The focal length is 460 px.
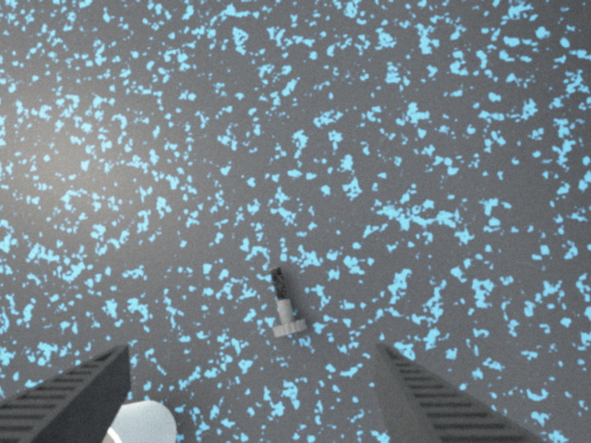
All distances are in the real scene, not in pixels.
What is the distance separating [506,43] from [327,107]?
0.141 metres

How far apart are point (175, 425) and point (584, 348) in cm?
29.6

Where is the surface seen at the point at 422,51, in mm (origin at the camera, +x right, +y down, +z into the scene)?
(99, -132, 356)

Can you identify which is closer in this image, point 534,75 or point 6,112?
point 534,75

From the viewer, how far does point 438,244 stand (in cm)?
33.2

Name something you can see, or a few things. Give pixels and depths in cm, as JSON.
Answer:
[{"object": "bolt", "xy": [284, 306], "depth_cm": 33.0}]

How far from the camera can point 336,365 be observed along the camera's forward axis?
0.333m

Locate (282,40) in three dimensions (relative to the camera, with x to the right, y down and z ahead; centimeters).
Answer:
(-1.1, -15.1, 38.1)

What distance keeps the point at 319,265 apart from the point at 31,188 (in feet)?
0.886

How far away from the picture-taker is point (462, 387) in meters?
0.315

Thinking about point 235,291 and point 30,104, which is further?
point 30,104

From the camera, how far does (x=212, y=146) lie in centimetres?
37.8

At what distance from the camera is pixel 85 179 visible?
1.303ft

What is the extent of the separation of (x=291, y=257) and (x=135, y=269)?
13.2 cm

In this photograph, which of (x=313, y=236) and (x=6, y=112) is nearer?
(x=313, y=236)

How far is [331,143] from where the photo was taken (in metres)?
0.359

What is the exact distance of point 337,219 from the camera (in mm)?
349

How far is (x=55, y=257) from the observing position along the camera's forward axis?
0.391 m
